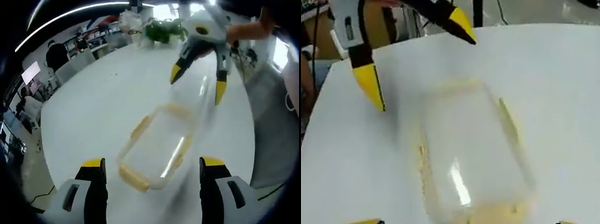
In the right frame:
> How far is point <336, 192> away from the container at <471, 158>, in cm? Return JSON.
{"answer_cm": 16.0}
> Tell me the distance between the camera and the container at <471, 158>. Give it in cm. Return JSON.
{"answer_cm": 21.4}
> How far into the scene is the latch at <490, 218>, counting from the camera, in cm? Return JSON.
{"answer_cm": 16.5}
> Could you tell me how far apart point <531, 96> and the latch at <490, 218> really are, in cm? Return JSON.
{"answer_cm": 18.0}
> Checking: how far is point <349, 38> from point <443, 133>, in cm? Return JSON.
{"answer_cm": 14.9}
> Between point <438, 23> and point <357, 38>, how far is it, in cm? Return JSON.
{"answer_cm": 9.6}
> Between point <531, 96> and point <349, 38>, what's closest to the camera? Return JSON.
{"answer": "point <349, 38>"}
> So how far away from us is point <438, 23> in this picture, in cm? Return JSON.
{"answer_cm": 22.6}
